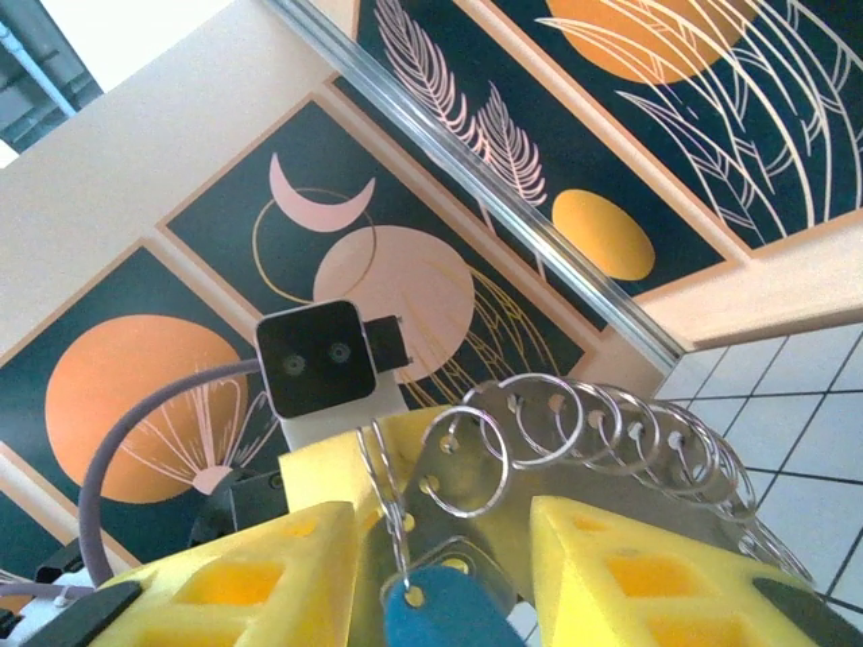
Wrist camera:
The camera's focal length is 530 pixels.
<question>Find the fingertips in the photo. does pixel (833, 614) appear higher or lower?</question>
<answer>lower</answer>
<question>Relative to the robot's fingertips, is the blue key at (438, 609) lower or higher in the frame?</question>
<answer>lower</answer>
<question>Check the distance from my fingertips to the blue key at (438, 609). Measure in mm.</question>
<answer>27mm</answer>
